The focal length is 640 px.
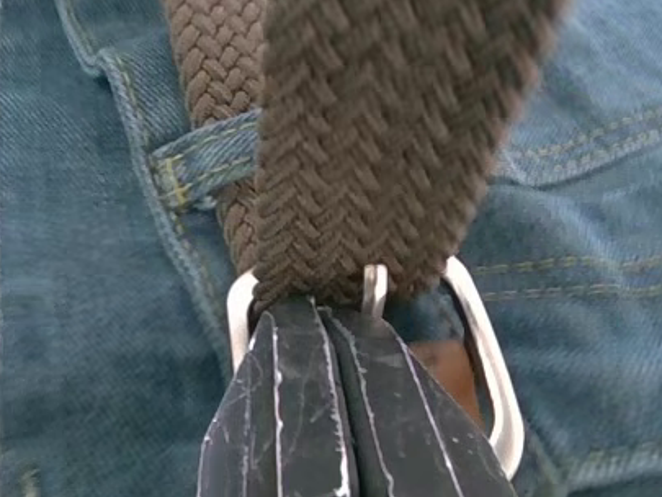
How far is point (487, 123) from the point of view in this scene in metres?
0.074

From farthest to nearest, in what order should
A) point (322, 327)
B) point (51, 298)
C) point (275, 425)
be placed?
1. point (51, 298)
2. point (322, 327)
3. point (275, 425)

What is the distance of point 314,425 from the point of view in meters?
0.063

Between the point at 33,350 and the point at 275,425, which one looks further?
the point at 33,350

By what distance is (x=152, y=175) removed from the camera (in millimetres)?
116

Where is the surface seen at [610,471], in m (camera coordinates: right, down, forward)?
(0.040, 0.032, 0.096)

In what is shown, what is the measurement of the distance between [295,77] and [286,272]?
1.24 inches

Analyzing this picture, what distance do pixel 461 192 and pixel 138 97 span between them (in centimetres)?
7.4

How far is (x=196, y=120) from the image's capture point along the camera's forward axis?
0.115 m

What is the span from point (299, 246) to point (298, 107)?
0.023 metres

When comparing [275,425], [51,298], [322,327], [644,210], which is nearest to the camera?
[275,425]

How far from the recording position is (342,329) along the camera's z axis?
0.085 m

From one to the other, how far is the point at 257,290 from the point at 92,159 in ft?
0.176

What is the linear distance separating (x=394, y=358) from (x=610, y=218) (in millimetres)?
73

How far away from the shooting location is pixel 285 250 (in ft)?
0.289

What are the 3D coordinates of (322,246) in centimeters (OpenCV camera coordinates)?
(-0.1, 0.0, 8.8)

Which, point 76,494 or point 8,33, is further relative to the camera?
point 8,33

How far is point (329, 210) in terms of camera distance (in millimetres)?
82

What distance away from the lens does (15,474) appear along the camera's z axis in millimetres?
90

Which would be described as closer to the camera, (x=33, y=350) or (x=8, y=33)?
(x=33, y=350)

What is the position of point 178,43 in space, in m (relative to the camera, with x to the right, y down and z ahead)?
(-0.029, -0.039, 0.121)

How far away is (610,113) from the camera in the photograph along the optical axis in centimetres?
15.7
